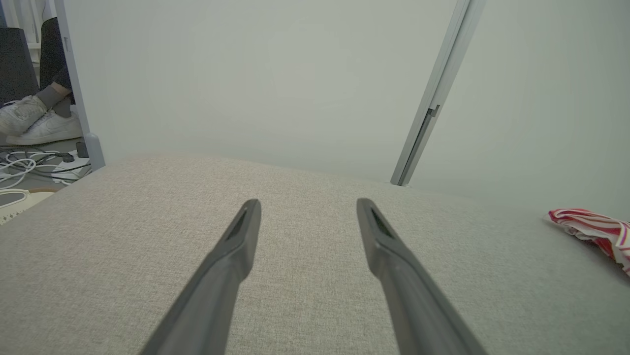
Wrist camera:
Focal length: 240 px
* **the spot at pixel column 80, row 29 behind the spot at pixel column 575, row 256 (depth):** 20.8 centimeters
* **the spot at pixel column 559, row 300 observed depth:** 26.1 centimeters
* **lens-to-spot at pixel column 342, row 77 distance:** 63.0 centimeters
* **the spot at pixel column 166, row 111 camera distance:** 66.1 centimeters
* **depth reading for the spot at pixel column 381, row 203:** 38.7 centimeters
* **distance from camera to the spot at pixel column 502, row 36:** 58.4 centimeters
